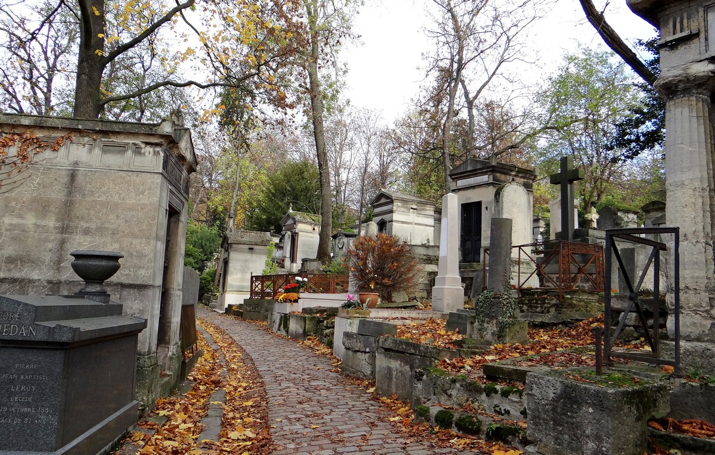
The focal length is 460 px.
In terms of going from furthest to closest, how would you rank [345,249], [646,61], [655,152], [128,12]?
1. [345,249]
2. [655,152]
3. [646,61]
4. [128,12]

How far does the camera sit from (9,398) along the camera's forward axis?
9.95 ft

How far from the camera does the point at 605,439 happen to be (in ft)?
10.1

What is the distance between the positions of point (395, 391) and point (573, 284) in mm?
4942

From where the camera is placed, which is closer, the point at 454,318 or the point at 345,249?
the point at 454,318

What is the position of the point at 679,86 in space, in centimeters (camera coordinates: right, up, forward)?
(321, 141, 461)

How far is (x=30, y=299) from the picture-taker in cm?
337

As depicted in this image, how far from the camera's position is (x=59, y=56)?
18.3m

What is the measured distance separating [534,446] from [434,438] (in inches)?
56.1

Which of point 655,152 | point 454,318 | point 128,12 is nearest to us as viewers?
point 454,318

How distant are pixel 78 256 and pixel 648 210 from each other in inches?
719

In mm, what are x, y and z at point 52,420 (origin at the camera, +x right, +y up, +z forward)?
(-2013, -1273, 3051)

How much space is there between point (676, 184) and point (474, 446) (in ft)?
10.5

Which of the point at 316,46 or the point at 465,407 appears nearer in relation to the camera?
the point at 465,407

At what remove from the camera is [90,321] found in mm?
3662

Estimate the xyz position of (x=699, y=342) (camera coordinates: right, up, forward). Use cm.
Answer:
(317, -106, 427)

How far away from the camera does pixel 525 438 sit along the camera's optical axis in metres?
3.98

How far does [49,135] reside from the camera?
516 centimetres

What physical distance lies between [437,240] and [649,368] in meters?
18.1

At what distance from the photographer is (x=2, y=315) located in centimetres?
300

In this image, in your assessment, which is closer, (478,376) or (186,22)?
(478,376)

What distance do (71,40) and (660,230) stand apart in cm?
2099

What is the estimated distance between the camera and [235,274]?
22562 millimetres
